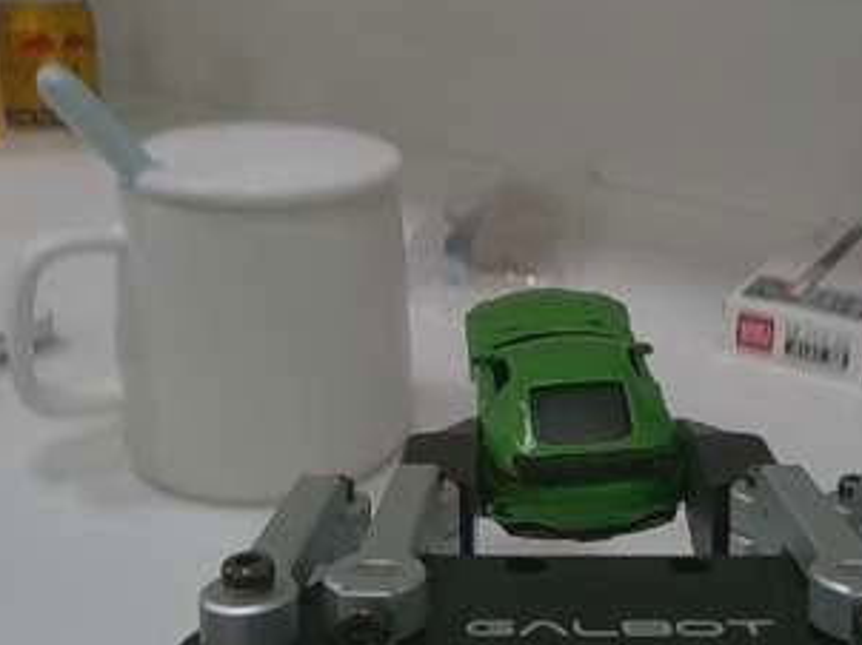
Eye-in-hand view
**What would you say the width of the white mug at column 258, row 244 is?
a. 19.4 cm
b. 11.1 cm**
b.

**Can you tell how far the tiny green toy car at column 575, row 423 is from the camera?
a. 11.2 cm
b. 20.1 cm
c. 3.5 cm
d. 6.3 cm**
b.

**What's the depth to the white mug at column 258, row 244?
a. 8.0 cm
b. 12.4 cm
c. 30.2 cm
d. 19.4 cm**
c.

